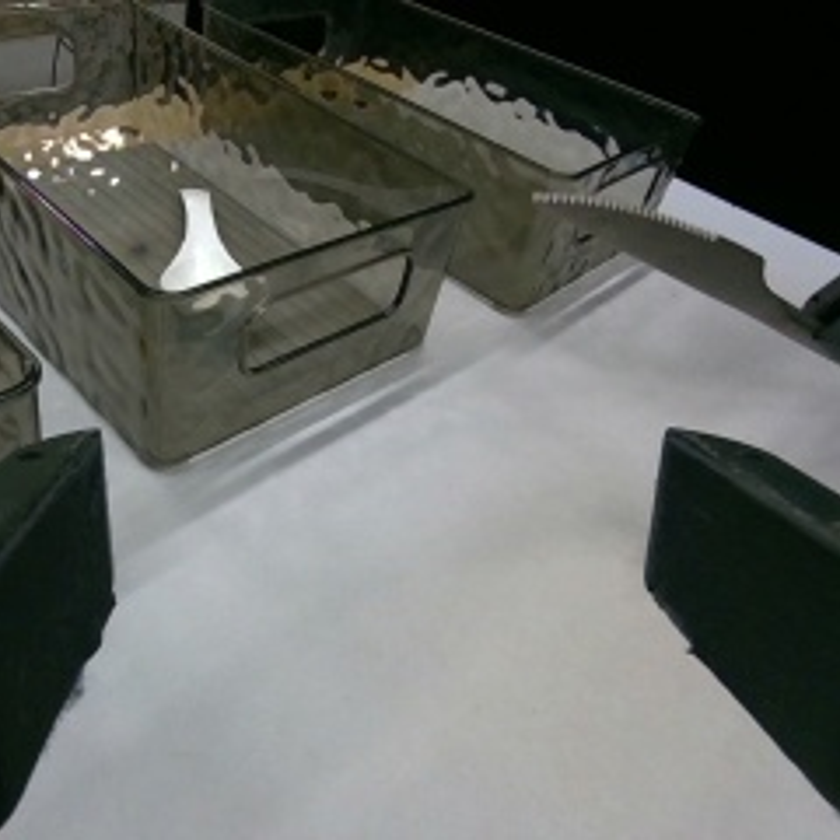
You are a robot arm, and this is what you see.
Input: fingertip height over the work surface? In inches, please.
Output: 5.0 inches
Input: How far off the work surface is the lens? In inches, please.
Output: 8.2 inches
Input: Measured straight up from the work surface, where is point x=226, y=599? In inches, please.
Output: 0.0 inches
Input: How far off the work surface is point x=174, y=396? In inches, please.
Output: 1.4 inches
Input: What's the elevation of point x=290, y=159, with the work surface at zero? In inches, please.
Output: 1.7 inches
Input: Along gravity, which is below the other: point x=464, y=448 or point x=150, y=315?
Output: point x=464, y=448
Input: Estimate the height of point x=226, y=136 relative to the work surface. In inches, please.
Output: 1.3 inches
